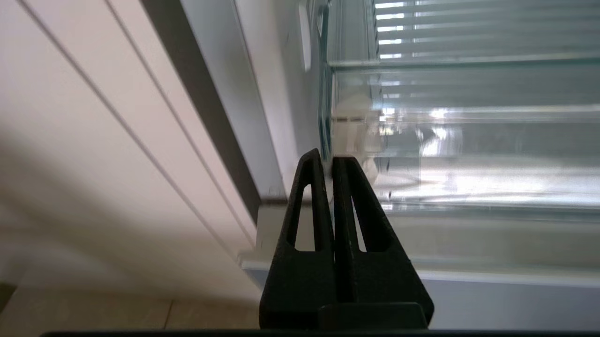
How far away from the viewer does the spot at [33, 179] sit?
39 centimeters

i need the depth for the spot at [77, 163]
34 centimeters

What's the camera depth reading for the spot at [162, 203]?
40 centimeters

Which sits closer to the camera, the spot at [112, 211] or the spot at [50, 289], in this frame?
The spot at [112, 211]

How far would I have to move to get from the spot at [177, 222] to the spot at [77, 163] in a straight line?
16 centimeters

Could you figure out which of the spot at [177, 222] and the spot at [215, 304] is farther away?
The spot at [215, 304]

Not the pixel distance, the real one: how far is the spot at [215, 304] from the spot at [50, 289]?
58 centimeters

